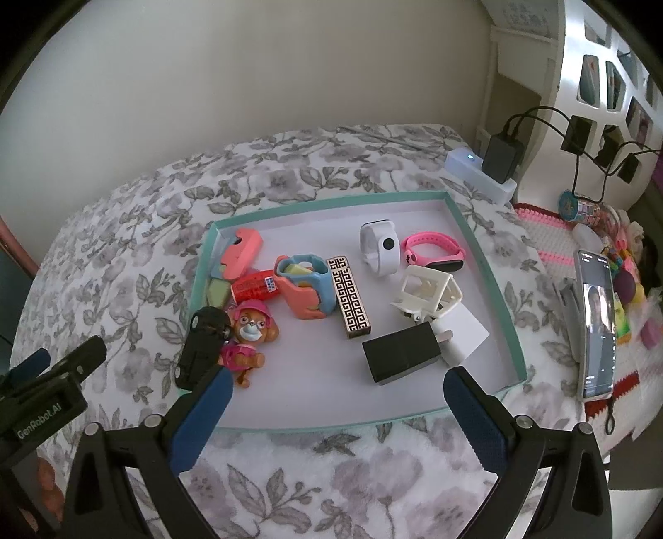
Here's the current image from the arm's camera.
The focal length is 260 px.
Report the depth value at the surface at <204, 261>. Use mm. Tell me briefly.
Around 255 mm.

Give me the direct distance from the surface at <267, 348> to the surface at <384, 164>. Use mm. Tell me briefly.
Straight line: 311 mm.

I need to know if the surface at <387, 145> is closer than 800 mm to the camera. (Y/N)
Y.

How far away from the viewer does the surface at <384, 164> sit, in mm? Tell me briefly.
Maybe 353 mm.

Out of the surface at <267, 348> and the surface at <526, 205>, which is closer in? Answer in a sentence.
Pretty sure it's the surface at <267, 348>.

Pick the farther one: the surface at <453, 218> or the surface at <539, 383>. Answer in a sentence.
The surface at <453, 218> is farther.

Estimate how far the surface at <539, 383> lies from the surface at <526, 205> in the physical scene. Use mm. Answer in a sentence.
That's roughly 273 mm.

